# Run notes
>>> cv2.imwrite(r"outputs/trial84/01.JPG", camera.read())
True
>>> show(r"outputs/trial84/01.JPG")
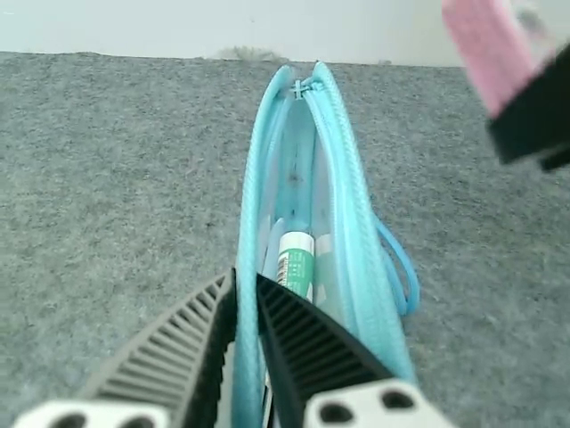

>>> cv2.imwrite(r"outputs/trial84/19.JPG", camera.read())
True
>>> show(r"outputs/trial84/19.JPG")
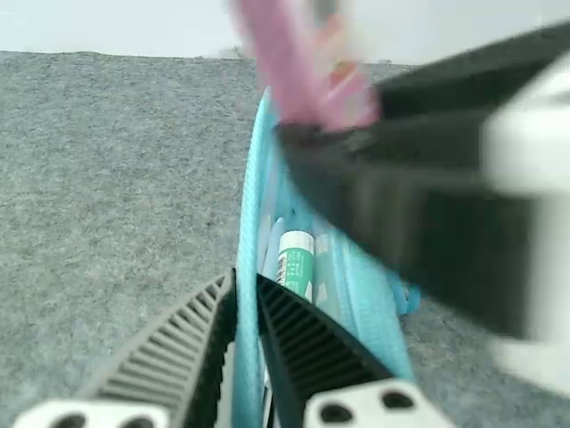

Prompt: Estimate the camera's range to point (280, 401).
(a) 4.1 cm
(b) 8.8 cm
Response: (b)

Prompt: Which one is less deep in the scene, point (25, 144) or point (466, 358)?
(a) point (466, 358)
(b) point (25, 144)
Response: (a)

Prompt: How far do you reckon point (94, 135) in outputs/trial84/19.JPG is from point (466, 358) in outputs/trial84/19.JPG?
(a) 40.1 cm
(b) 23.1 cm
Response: (a)

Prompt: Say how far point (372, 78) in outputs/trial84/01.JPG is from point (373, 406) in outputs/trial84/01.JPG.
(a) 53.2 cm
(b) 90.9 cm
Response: (a)

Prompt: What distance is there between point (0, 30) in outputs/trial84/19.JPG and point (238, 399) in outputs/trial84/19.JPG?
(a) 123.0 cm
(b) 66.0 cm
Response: (b)

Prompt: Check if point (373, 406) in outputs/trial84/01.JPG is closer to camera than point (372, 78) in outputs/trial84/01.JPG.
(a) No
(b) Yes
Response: (b)

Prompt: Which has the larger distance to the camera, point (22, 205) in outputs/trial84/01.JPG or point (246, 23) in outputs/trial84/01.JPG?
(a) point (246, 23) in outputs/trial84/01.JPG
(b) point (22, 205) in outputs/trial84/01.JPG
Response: (a)

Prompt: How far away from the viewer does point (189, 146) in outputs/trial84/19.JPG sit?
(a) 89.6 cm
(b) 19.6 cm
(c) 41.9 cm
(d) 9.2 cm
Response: (c)

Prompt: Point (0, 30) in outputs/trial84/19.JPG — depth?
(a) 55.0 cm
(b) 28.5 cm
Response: (a)

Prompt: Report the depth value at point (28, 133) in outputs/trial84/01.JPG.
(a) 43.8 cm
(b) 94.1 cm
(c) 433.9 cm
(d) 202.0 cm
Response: (a)

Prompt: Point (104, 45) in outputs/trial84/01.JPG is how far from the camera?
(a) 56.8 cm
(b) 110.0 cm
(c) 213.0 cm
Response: (a)

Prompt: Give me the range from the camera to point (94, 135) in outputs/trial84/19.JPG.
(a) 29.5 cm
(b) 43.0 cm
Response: (b)

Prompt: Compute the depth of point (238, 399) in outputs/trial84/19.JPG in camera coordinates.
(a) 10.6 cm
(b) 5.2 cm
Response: (a)

